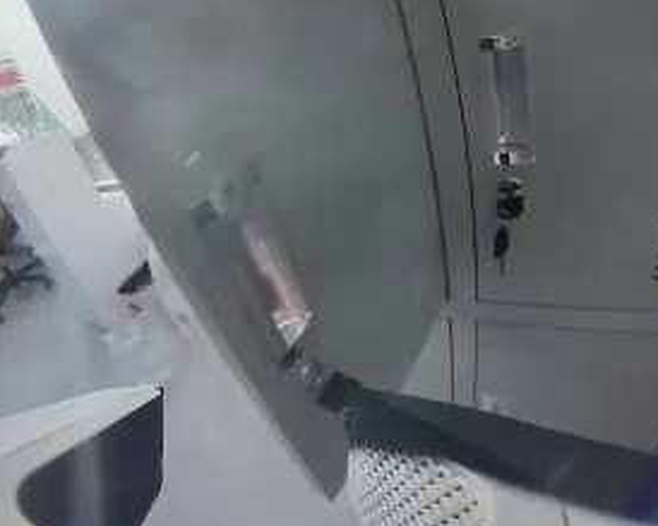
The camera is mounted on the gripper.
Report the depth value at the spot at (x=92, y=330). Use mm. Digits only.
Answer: 1448
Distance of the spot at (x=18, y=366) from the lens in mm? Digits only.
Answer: 1363
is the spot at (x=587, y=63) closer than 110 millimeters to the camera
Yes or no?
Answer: no
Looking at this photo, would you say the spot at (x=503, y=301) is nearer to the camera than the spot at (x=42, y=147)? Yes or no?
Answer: yes
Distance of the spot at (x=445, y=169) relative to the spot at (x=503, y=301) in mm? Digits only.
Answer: 164
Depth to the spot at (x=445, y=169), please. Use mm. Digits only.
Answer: 326
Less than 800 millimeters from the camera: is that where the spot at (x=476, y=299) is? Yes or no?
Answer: yes
